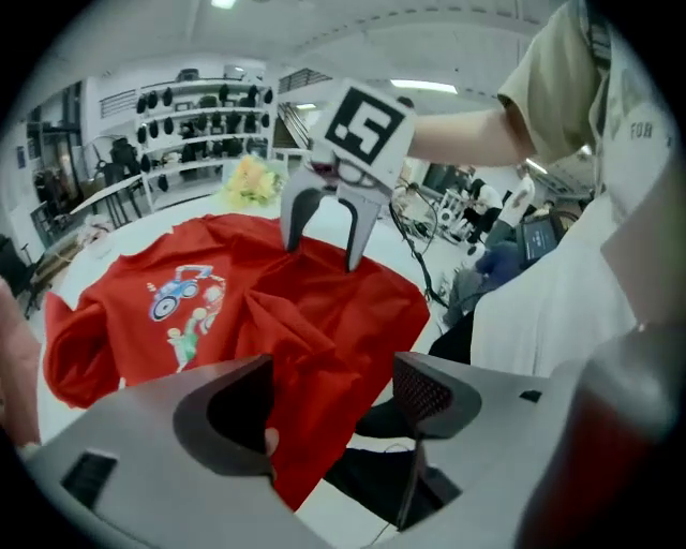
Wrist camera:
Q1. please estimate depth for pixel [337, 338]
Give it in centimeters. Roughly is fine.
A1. 16 cm

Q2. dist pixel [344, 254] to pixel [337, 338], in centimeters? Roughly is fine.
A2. 14 cm

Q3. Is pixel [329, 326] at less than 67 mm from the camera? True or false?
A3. false

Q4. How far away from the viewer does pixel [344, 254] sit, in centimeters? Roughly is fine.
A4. 26 cm

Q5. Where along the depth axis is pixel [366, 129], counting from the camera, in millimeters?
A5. 102 mm

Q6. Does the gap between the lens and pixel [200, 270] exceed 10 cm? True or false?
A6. true

